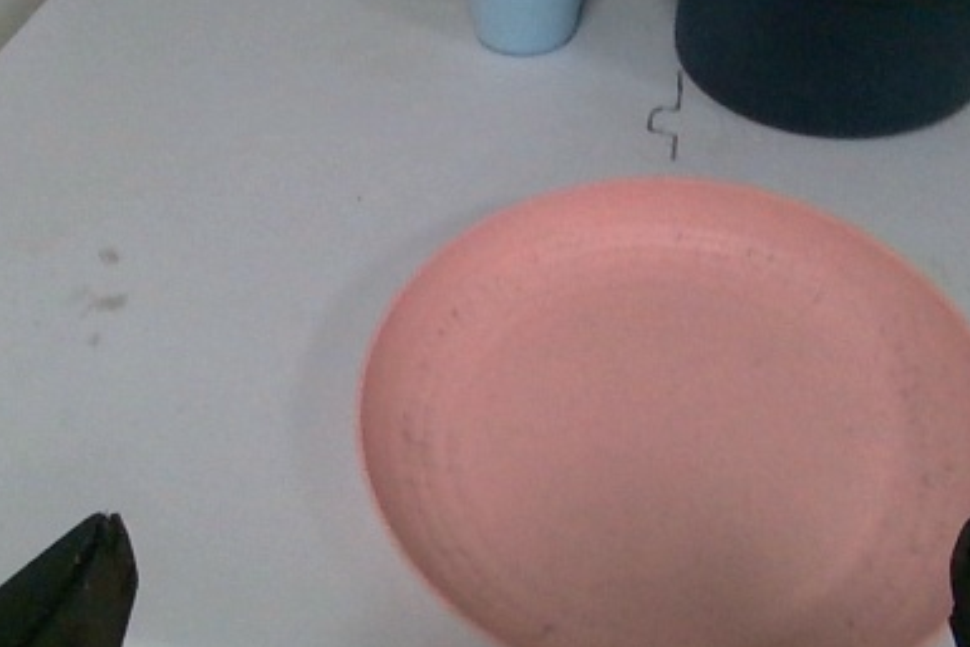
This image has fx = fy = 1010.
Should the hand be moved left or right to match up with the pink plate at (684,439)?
right

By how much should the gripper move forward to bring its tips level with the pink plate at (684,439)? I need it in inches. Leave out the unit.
8.9

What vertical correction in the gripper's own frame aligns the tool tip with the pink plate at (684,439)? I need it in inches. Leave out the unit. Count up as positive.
-6.4

